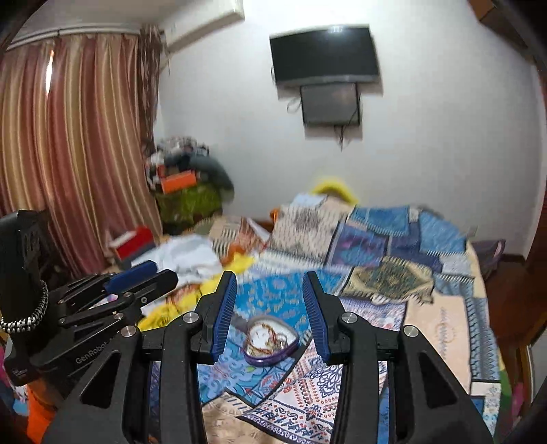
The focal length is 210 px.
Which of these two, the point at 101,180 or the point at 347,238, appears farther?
the point at 101,180

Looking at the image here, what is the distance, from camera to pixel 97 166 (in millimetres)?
1290

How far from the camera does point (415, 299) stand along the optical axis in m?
0.339

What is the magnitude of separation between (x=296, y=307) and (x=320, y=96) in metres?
1.311

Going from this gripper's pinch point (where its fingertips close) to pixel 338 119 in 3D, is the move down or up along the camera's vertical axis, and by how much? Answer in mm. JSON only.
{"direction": "up", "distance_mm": 734}

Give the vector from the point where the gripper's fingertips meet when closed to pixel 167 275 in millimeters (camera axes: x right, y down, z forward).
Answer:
(-78, 2, 20)

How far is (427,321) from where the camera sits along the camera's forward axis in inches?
11.43

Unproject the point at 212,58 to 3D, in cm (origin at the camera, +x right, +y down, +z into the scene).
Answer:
(-48.0, -149.2, 139.2)

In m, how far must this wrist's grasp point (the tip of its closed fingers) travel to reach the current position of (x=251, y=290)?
0.349

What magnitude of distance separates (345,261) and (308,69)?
1260mm

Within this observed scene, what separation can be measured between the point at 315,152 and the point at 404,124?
0.693m

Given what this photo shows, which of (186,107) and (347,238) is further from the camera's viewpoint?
(186,107)

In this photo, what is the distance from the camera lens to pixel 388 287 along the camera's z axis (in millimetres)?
438

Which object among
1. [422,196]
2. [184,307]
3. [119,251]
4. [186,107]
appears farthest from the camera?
[186,107]

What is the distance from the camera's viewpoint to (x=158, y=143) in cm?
189.9

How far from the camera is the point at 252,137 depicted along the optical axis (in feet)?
5.237

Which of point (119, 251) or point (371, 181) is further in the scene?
point (371, 181)

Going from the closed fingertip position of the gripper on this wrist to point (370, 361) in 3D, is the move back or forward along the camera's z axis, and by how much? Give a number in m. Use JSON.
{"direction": "back", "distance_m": 0.076}

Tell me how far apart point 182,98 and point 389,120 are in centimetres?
184.4

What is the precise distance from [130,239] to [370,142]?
1645mm

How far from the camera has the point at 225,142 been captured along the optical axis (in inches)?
67.59

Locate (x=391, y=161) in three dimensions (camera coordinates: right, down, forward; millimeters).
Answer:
(858, -442, 1220)

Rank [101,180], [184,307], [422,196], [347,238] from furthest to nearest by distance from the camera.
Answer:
[101,180] > [422,196] > [347,238] > [184,307]

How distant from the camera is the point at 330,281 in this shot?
1.692 feet

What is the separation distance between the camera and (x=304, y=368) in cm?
29.0

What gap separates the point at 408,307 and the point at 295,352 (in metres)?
0.232

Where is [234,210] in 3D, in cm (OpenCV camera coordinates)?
(-30.6, -14.8, 199.4)
